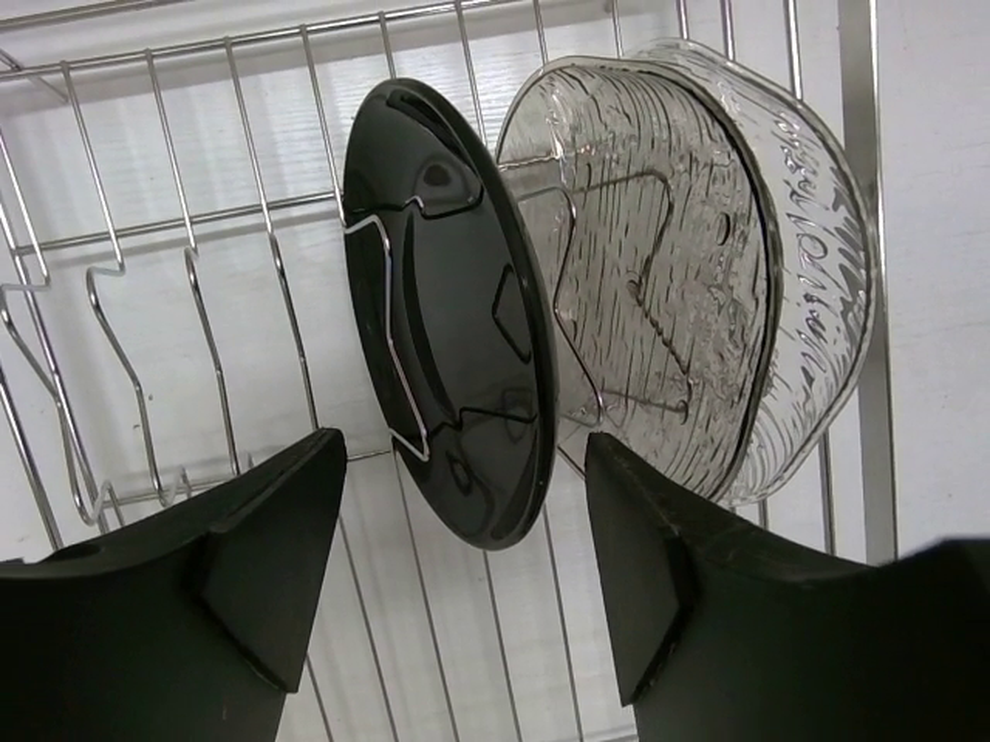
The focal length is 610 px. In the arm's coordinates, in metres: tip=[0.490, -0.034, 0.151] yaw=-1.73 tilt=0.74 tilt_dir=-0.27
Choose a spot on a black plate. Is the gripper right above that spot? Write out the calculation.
Black plate: at (472, 336)
Where the gripper would land: (455, 415)
Gap right in the picture ≈ 0.004 m
Gap up in the picture ≈ 0.025 m
Picture right, in the arm's axes = (cos(yaw), sin(yaw)) = (cos(-1.73), sin(-1.73)) = (-0.159, -0.987)
Picture up, in the arm's axes = (-sin(yaw), cos(yaw)) = (0.987, -0.159)
Move = gap right × picture right + gap up × picture up = 0.004 × (-0.159, -0.987) + 0.025 × (0.987, -0.159) = (0.024, -0.008) m
Goal = tip + move = (0.490, -0.034) + (0.024, -0.008) = (0.514, -0.042) m
Distance to move = √(0.024² + (-0.008)²) = 0.025 m
Lined up (within 0.02 m)? 0.025 ≥ 0.02, so no
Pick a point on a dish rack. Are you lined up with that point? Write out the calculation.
Dish rack: at (180, 339)
Where the gripper would land: (455, 415)
Gap right in the picture ≈ -0.119 m
Gap up in the picture ≈ 0.014 m
Picture right, in the arm's axes = (cos(yaw), sin(yaw)) = (cos(-1.73), sin(-1.73)) = (-0.159, -0.987)
Picture up, in the arm's axes = (-sin(yaw), cos(yaw)) = (0.987, -0.159)
Move = gap right × picture right + gap up × picture up = -0.119 × (-0.159, -0.987) + 0.014 × (0.987, -0.159) = (0.033, 0.115) m
Goal = tip + move = (0.490, -0.034) + (0.033, 0.115) = (0.523, 0.081) m
Distance to move = √(0.033² + 0.115²) = 0.120 m
Lined up (within 0.02 m)? 0.120 ≥ 0.02, so no
